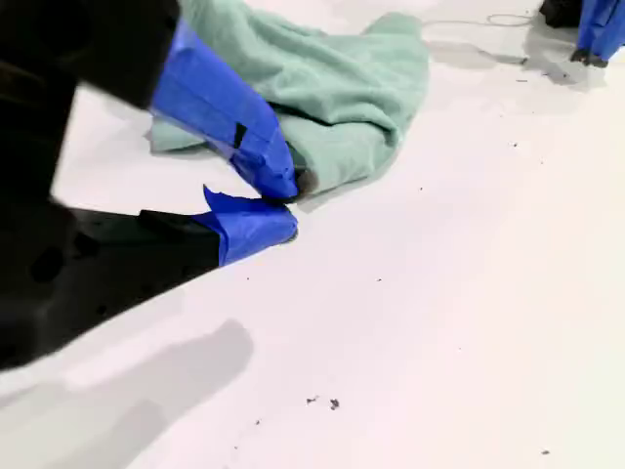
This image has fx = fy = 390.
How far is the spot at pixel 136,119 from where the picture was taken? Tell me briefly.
Depth: 10.5 inches.

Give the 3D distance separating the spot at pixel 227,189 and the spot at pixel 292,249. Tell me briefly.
My estimate is 2.3 inches.

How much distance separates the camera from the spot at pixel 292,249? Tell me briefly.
The camera is 7.8 inches from the spot at pixel 292,249.

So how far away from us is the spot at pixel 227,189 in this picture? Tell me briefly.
Depth: 8.8 inches.

